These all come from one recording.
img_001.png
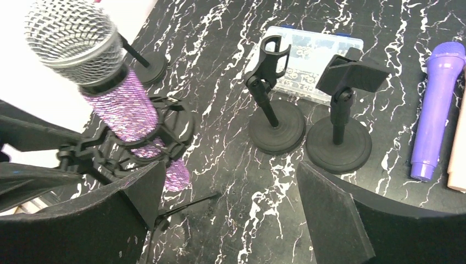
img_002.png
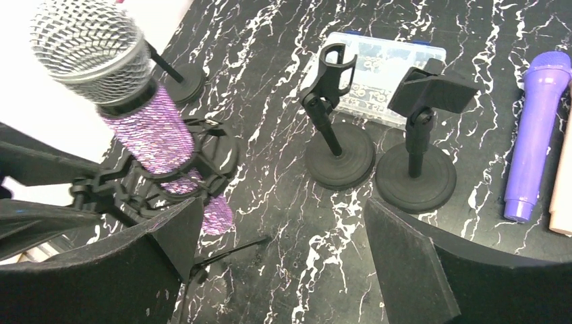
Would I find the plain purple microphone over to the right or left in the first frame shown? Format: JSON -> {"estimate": "right"}
